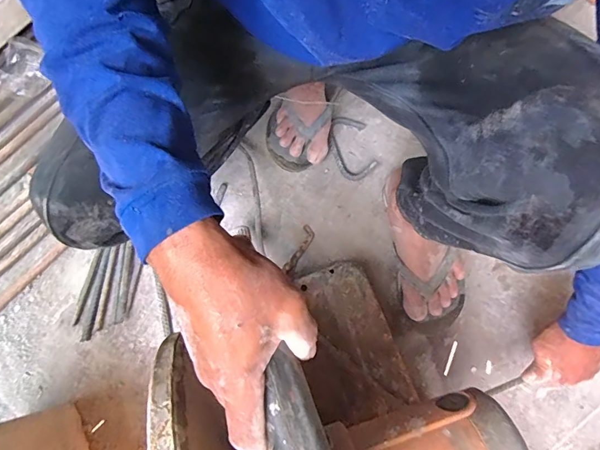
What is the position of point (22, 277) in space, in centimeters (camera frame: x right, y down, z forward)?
(-44.6, 8.4, 66.6)

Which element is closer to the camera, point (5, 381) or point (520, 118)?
point (520, 118)

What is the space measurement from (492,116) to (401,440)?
26.6 centimetres

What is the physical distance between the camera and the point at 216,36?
1.431 feet

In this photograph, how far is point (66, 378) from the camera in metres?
0.640

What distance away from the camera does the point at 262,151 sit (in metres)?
0.726

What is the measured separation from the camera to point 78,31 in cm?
24.2

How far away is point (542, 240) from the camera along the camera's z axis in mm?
258

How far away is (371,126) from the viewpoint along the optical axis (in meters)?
0.744

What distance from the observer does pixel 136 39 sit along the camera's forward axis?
10.09 inches

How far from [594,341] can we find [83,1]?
631 millimetres

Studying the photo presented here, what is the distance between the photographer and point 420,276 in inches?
24.73

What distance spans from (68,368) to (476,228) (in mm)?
633

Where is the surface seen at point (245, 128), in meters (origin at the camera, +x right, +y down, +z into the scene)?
(-0.072, -0.127, 0.552)

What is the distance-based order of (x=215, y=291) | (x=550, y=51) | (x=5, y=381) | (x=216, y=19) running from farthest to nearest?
(x=5, y=381) → (x=216, y=19) → (x=550, y=51) → (x=215, y=291)

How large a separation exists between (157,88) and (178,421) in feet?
0.721

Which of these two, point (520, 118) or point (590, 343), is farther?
point (590, 343)

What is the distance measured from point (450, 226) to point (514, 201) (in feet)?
0.377

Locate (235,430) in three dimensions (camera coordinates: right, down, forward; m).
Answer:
(-0.038, 0.120, 0.244)

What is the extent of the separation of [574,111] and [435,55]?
14.0cm

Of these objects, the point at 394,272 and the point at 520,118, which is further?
the point at 394,272

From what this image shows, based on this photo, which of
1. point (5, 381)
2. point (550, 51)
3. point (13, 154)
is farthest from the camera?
point (13, 154)

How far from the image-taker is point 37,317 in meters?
0.658
